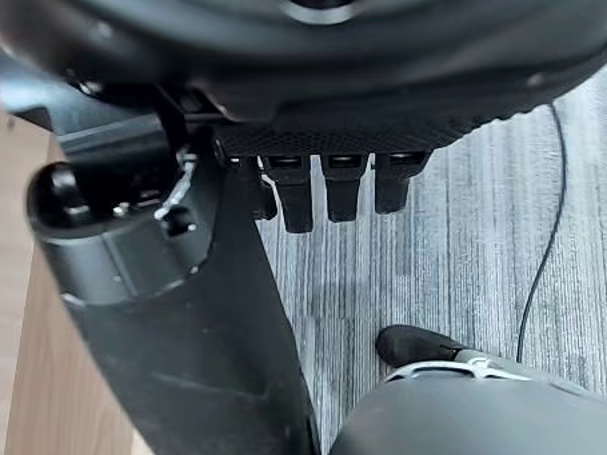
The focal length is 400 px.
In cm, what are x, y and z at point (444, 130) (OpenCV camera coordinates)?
(2.5, -1.7, 7.2)

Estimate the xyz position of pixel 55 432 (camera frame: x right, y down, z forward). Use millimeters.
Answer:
(-362, 300, 566)

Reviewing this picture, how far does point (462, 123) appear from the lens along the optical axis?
7.0 cm

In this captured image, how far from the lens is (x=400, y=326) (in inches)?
21.45

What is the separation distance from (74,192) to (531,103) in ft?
0.237

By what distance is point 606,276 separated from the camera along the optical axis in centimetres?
52.3

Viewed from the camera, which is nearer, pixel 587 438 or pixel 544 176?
pixel 587 438

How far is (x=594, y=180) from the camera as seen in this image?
544 mm

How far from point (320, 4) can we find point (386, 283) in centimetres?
54.8

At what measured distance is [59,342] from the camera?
60.1cm

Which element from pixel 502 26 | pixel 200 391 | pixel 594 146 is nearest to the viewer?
pixel 502 26

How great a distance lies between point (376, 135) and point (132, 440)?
0.611 meters

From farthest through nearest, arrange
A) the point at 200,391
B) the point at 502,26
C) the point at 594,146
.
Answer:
1. the point at 594,146
2. the point at 200,391
3. the point at 502,26

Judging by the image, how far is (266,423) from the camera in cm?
8.7

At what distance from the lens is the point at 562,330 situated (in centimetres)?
51.8

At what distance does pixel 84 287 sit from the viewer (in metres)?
0.060

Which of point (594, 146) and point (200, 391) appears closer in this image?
point (200, 391)

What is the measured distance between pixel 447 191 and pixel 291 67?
572mm

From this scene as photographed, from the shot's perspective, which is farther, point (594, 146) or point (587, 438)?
point (594, 146)

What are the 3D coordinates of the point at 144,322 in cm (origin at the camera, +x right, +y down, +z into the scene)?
(-2.6, 1.6, 6.4)

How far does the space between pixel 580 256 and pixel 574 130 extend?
0.173 meters

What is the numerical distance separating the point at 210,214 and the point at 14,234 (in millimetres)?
717

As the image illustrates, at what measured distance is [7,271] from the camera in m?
0.616
